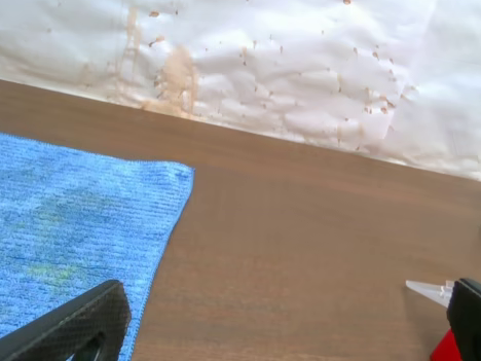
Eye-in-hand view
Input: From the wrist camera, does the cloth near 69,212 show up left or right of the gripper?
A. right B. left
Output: B.
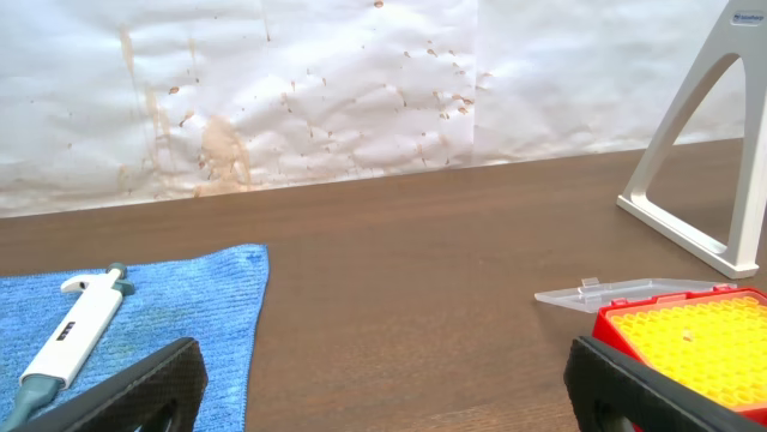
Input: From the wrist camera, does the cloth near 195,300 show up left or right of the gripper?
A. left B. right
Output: A.
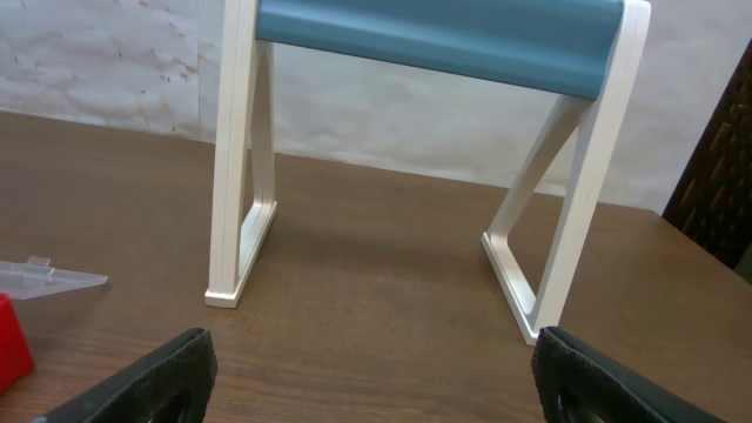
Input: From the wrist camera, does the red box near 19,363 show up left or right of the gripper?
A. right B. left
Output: B.
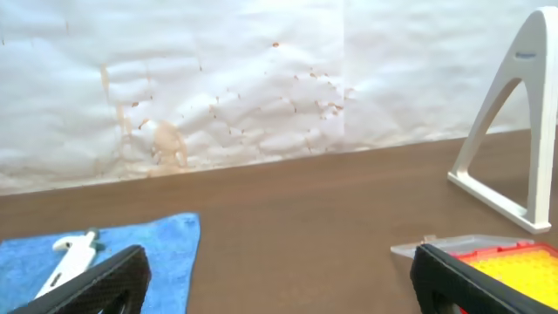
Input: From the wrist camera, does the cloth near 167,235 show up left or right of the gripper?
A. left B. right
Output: A.
